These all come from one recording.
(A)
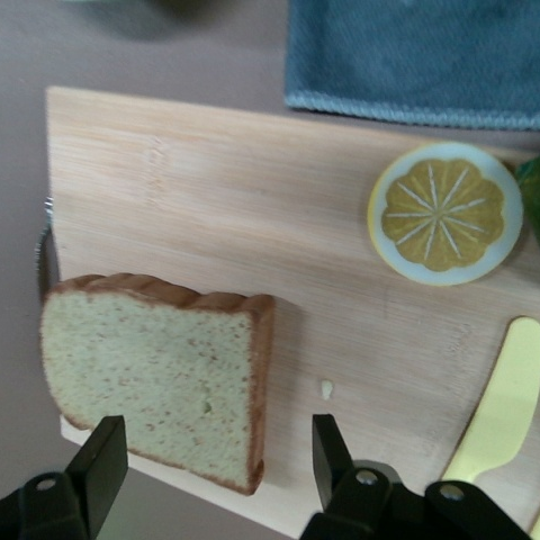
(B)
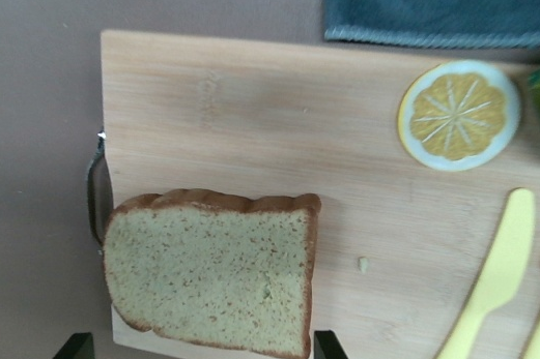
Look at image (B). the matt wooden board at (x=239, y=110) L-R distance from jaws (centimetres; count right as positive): 1.7
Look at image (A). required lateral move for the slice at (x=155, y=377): left
